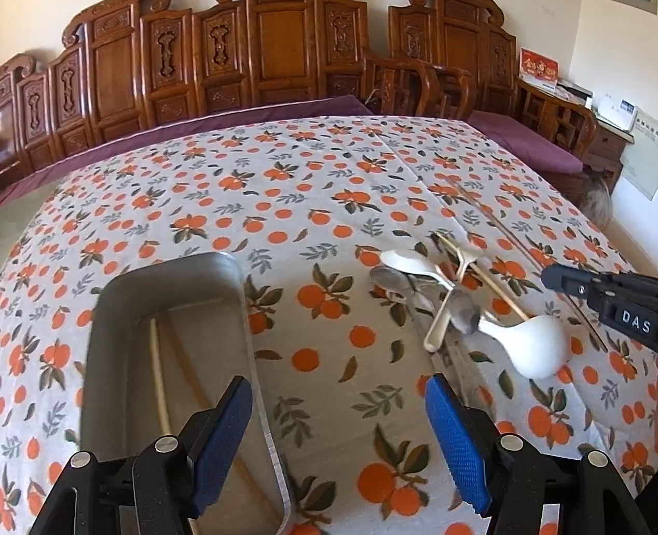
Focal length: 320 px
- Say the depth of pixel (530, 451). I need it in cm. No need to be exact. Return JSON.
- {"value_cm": 6}
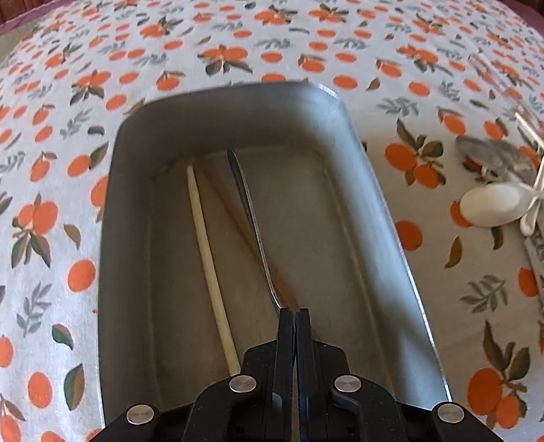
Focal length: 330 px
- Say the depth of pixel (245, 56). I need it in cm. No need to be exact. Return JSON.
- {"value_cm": 28}
